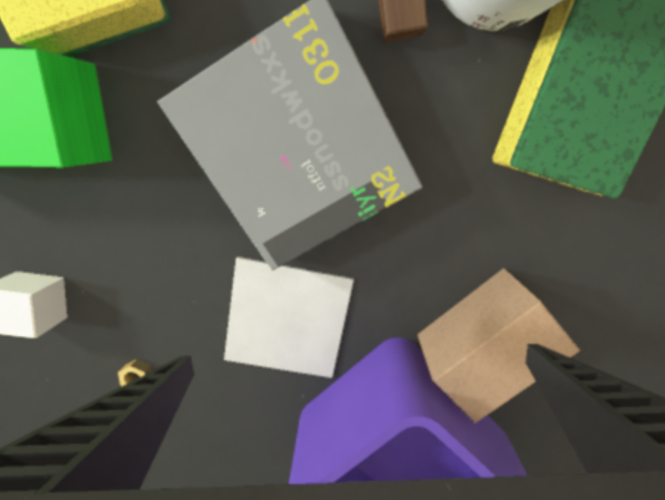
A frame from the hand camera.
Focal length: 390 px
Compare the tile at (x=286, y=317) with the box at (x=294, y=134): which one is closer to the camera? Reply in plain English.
Comparing how far the tile at (x=286, y=317) and the box at (x=294, y=134) are from the camera, the nearer is the box.

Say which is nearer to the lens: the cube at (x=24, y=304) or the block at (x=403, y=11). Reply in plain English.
The cube at (x=24, y=304) and the block at (x=403, y=11) differ in depth, and the closer of them is the block.

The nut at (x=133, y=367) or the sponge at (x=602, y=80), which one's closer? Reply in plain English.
Comparing the sponge at (x=602, y=80) and the nut at (x=133, y=367), the smaller distance from the camera belongs to the sponge.

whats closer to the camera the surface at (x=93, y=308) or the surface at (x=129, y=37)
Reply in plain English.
In this photo, of the surface at (x=93, y=308) and the surface at (x=129, y=37), the one closer to the camera is the surface at (x=129, y=37).

